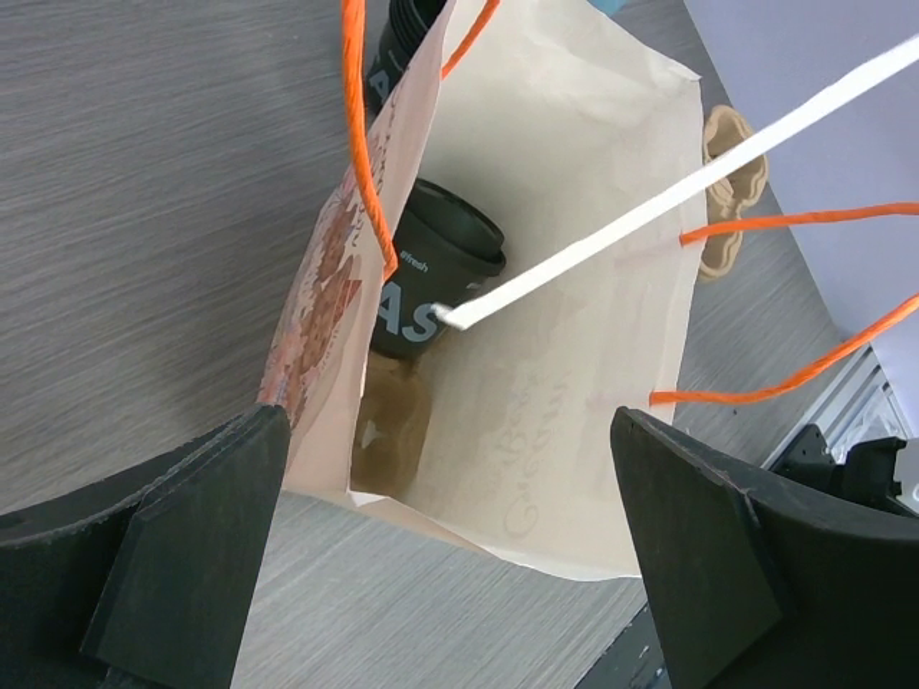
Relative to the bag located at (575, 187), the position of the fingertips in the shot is lower.
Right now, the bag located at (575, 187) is 20.8 cm from the gripper tips.
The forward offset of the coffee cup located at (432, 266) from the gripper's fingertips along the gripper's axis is 16.9 cm.
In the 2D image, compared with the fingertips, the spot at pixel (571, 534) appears lower.
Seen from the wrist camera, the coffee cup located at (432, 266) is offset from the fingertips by 1.2 cm left.
